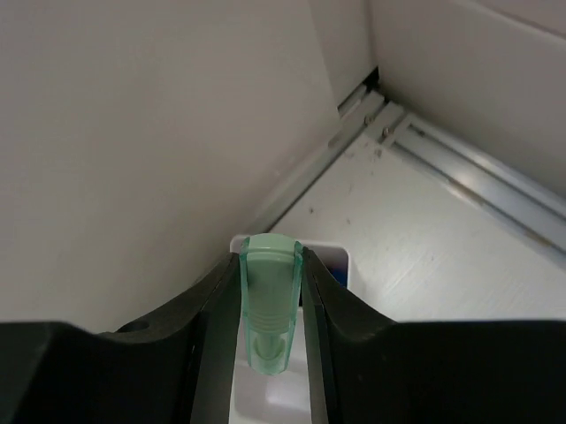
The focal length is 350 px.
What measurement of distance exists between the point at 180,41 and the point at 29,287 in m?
0.21

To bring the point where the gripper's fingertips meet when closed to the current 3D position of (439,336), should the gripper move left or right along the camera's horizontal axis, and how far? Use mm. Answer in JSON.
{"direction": "right", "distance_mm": 20}

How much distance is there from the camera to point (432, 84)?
37.9cm

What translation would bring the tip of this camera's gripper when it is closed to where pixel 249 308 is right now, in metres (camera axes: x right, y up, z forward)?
(-0.010, -0.021, 0.000)

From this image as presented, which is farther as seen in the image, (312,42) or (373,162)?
(373,162)

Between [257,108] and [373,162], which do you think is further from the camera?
[373,162]

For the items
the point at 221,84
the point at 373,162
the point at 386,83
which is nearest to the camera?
the point at 221,84

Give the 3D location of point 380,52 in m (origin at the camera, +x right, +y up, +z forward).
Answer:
(0.113, 0.192, 0.411)

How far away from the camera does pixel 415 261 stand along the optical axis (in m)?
0.36

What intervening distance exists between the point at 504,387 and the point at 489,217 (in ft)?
1.23

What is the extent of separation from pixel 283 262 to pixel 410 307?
25.7 centimetres

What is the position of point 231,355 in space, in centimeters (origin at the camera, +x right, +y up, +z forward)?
(-1.6, -4.2, 10.5)

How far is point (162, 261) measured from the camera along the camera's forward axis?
1.197ft

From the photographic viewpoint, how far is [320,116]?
1.298 feet

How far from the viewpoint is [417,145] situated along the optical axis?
0.41 metres

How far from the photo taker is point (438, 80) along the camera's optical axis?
1.204ft

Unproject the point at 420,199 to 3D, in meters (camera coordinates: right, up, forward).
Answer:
(0.148, 0.017, 0.380)

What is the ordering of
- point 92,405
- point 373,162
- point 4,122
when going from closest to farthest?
point 92,405 < point 4,122 < point 373,162

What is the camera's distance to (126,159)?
0.839 feet

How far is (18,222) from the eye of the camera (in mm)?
226

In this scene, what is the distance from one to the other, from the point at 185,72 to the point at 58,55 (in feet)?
0.27

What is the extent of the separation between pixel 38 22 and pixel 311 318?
0.19m

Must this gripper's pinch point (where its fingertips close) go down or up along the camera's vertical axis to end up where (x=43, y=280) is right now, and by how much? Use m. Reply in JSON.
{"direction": "down", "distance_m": 0.032}

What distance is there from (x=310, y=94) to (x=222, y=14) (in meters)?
0.14

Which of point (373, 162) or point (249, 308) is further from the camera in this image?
point (373, 162)

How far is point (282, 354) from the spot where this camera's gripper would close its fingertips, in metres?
0.05

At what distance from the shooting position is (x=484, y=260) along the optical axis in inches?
13.47
